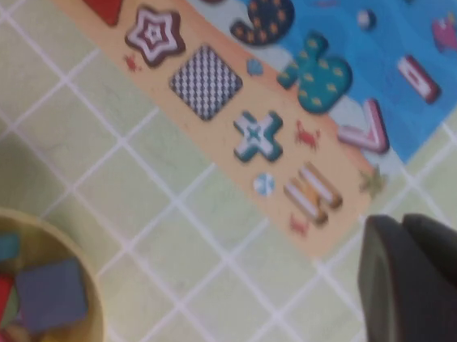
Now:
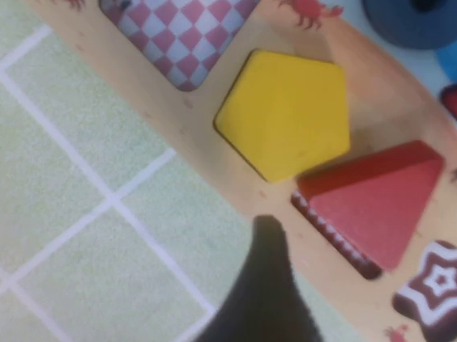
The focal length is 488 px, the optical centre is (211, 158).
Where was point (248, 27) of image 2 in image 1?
out of view
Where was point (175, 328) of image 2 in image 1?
[43, 88]
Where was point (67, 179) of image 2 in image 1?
out of view
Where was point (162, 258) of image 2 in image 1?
[33, 48]
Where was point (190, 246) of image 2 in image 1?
[48, 41]
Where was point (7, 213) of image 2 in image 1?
out of view
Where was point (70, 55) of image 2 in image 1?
out of view
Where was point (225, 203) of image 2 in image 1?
[65, 18]
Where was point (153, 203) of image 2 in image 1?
[27, 19]
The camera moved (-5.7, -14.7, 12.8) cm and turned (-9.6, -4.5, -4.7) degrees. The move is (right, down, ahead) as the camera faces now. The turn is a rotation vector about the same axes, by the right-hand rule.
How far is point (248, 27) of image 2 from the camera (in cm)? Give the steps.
Match in image 1: out of view, so can't triangulate
Depth by eye: about 13.3 cm
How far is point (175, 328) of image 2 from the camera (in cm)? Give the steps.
Match in image 1: (43, 88)
Lens distortion: small
With the camera's turn undone = (43, 88) rotated by (9.6, 4.5, 4.7) degrees = (89, -8)
Disparity in y = -8 - 328 = -336 px
Pixels from centre = -8 - 158 = -166 px
Depth = (focal length * move down - pixels from centre * move ahead) / disparity = (488 * (-14.7) - (-166) * 12.8) / (-336) = (-7173.6 - (-2124.8)) / (-336) = -5048.8 / (-336) = 15.0 cm
